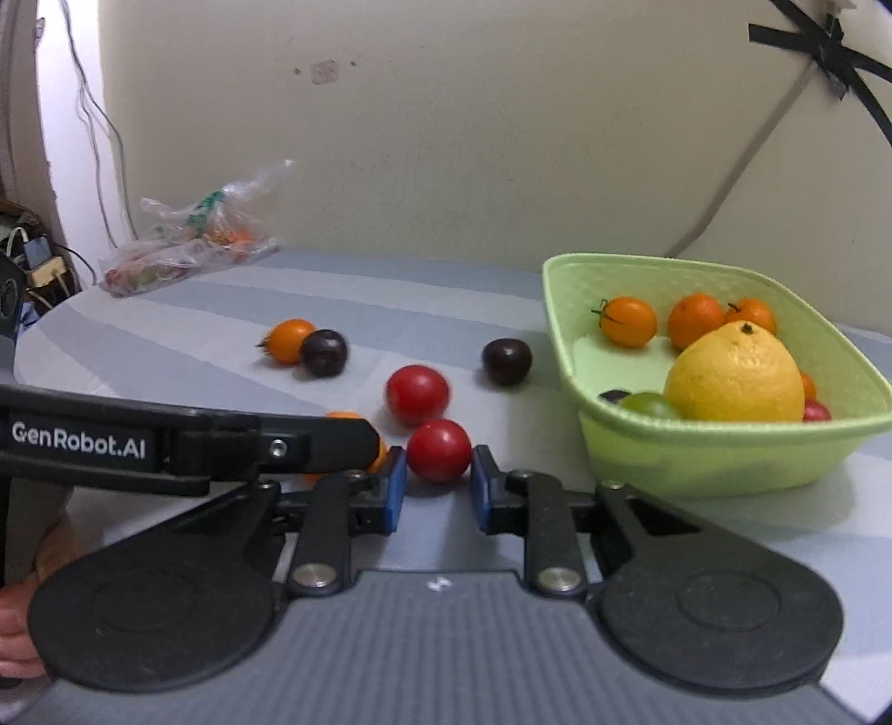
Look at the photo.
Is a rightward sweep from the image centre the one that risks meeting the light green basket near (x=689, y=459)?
Yes.
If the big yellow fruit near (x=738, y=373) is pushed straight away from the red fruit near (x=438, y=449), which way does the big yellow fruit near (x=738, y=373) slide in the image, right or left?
Right.
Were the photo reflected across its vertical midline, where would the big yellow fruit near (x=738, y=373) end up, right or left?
Left.
